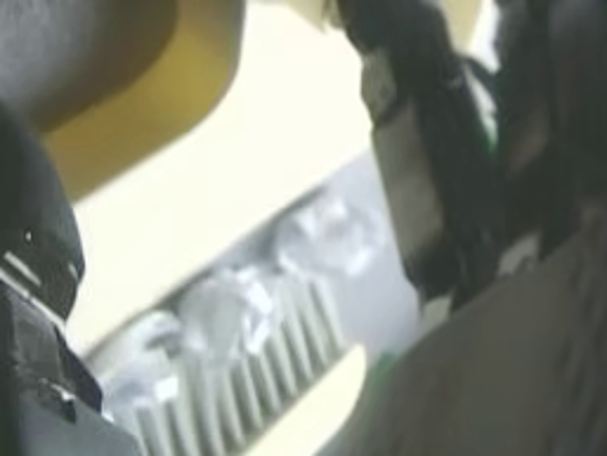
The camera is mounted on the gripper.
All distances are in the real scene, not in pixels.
the spot at (239, 317)–the spot at (268, 381) distance = 3 inches
the spot at (192, 417) to the spot at (336, 239) dist = 3 inches
the spot at (192, 417) distance from viewpoint = 13 inches
the spot at (268, 381) camera range = 14 inches
camera-to-spot at (336, 239) distance = 12 inches
sensor-to-spot at (239, 317) distance = 11 inches
